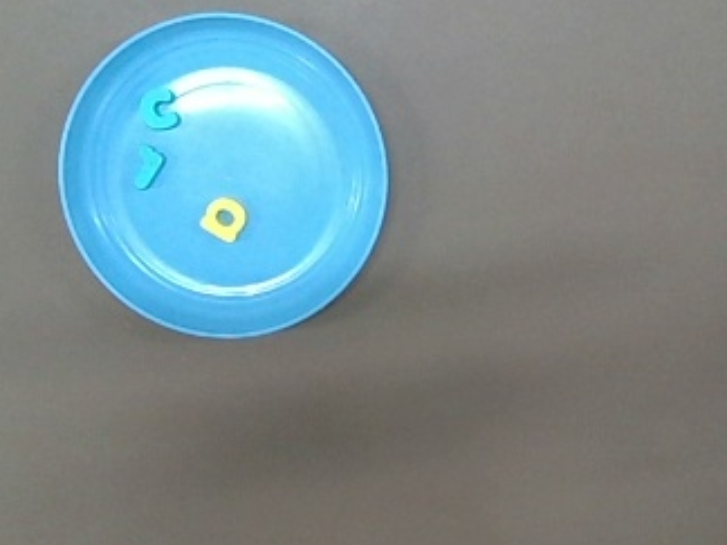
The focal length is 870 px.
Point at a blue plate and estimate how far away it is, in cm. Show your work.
Position in the image: (223, 146)
Endpoints: (59, 176), (387, 176)
Apparent span = 387 - 59 = 328 px
Actual span ≈ 19.8 cm
Distance from the camera = focal length × actual span / apparent span = 870 × 19.8 / 328 = 52.5 cm
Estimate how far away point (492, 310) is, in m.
0.578
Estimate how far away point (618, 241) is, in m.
0.574
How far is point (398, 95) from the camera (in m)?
0.550
